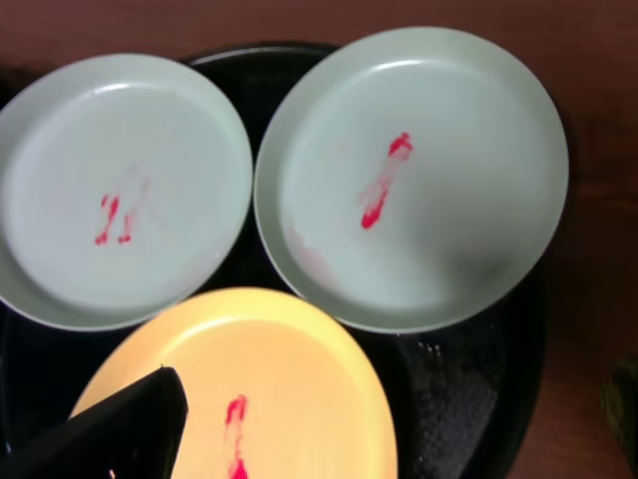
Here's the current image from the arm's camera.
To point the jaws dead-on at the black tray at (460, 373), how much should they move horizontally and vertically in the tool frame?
right: 4.2 cm, down: 9.7 cm
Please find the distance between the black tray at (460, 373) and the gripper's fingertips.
15.7 cm
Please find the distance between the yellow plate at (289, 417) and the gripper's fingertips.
15.7 cm
